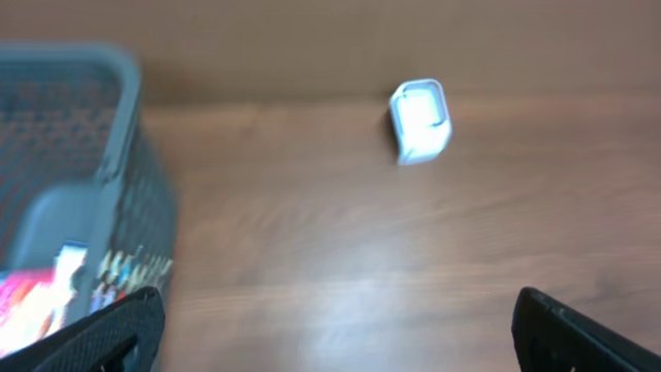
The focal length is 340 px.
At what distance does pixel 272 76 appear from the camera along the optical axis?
0.656 m

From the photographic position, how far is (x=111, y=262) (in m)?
0.285

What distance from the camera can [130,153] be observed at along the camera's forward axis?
330mm

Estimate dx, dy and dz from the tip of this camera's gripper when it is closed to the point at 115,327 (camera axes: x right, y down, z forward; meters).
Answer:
(-0.048, -0.002, -0.020)

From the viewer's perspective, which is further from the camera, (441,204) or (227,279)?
(441,204)

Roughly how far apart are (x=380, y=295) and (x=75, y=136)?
1.647 feet

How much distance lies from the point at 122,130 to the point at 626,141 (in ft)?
3.056

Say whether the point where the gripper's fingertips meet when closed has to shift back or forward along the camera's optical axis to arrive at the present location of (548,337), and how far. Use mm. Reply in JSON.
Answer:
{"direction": "back", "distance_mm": 23}

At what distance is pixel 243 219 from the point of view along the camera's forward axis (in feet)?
1.904

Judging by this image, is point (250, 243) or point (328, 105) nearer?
point (250, 243)

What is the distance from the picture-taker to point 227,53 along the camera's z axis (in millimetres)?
594

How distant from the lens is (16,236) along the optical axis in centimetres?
49.8

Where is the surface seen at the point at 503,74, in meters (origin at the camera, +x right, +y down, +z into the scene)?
(0.366, -0.239, 0.712)

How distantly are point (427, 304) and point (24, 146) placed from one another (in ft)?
2.086

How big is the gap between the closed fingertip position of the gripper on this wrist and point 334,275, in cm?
46.6

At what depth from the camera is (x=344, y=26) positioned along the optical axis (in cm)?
57.0

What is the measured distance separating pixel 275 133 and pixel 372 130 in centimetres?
19.6

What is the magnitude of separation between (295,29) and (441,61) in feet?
0.964

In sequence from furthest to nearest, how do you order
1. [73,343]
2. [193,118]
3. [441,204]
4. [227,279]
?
[193,118], [441,204], [227,279], [73,343]

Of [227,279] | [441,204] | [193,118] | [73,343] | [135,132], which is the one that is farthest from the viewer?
[193,118]

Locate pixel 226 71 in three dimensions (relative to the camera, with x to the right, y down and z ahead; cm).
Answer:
(-19.9, -21.7, 63.2)

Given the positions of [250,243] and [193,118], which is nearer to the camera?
[250,243]

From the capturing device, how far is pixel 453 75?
27.66 inches

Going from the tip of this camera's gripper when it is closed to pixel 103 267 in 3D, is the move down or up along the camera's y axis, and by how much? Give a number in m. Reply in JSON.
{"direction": "down", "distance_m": 0.031}

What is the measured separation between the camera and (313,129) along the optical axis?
26.70 inches

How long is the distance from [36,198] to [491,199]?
0.777 meters

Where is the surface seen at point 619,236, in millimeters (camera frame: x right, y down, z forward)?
(531, 91, 614)
